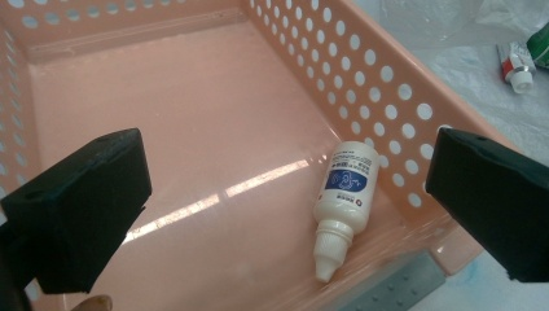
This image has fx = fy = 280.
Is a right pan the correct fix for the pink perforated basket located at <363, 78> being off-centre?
Yes.
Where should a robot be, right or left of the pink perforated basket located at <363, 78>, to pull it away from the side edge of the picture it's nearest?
Left.
